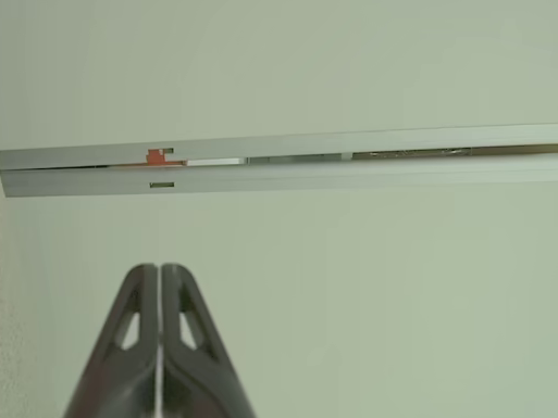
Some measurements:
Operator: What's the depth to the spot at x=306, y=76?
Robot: 71.1 centimetres.
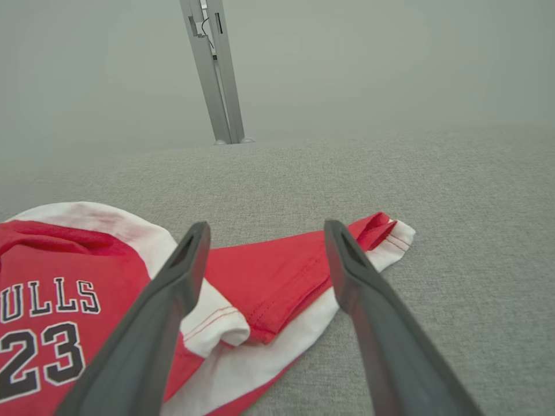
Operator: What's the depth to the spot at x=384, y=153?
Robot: 32.8 centimetres.
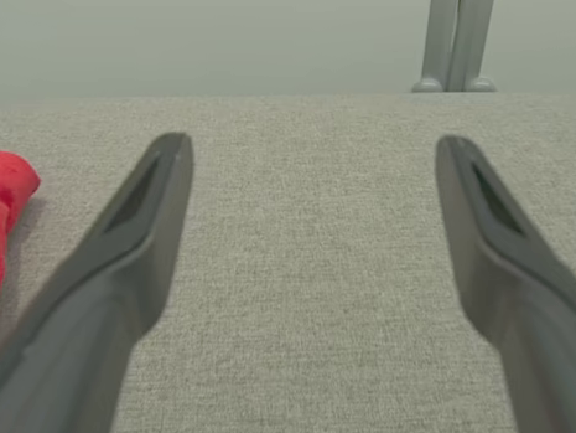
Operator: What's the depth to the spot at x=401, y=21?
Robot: 69.2 centimetres.
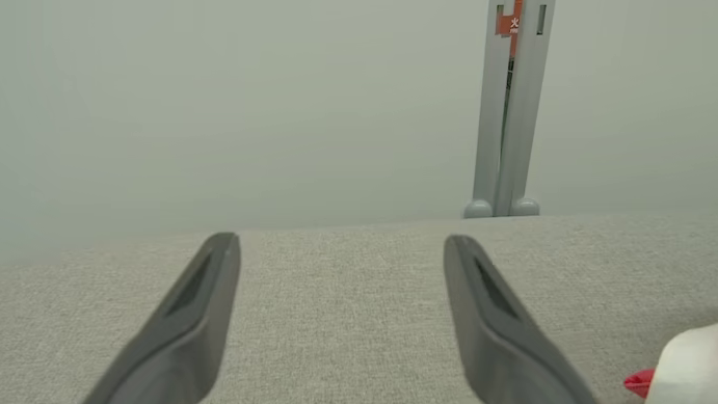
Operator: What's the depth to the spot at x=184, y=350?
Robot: 7.4 centimetres.
